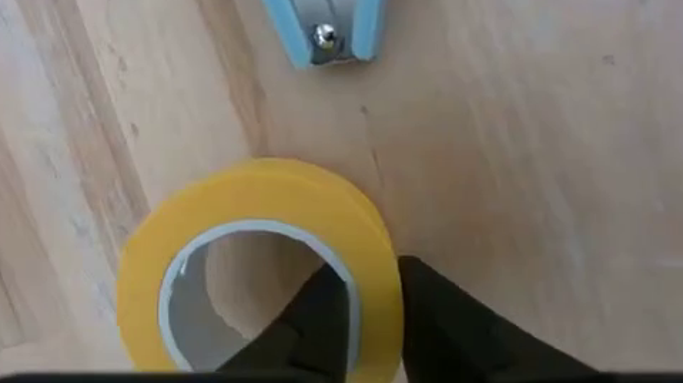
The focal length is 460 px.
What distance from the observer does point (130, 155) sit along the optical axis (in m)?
0.13

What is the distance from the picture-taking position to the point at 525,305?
104mm

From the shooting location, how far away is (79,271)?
14.0cm

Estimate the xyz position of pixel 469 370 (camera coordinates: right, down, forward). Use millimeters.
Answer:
(17, 24, 62)

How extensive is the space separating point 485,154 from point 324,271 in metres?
0.04

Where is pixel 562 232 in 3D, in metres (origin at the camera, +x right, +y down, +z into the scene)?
(0.047, 0.009, 0.099)

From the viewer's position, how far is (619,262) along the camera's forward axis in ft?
0.32

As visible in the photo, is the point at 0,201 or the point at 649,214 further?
the point at 0,201

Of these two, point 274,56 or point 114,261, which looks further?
point 114,261

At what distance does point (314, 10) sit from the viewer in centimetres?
9.3

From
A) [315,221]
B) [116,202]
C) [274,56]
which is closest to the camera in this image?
[315,221]

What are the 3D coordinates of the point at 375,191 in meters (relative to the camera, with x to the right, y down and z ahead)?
(0.008, 0.000, 0.110)

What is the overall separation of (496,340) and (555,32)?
64 millimetres

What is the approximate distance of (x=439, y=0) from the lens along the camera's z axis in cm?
9.9

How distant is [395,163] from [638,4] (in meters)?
0.06

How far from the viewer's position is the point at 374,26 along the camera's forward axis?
0.308 feet

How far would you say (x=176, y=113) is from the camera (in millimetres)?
121

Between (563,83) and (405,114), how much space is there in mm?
33

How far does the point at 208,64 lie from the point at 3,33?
0.07m

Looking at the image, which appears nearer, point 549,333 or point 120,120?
point 549,333

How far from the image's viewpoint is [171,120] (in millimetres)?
122

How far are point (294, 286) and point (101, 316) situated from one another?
0.07 metres

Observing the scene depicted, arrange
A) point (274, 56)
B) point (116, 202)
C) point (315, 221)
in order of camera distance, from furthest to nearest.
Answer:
point (116, 202), point (274, 56), point (315, 221)
